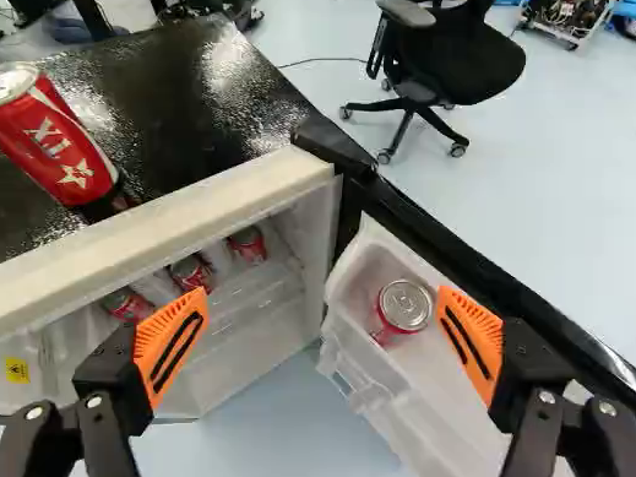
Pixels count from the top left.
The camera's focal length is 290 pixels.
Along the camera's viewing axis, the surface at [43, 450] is 9.4 centimeters out.
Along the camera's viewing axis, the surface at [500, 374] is 11.6 centimeters out.
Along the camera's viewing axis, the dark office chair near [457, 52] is 108.7 centimeters out.
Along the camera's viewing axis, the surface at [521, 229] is 122.4 centimeters out.
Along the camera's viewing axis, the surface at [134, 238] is 24.4 centimeters out.
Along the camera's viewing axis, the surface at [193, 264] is 54.9 centimeters out.
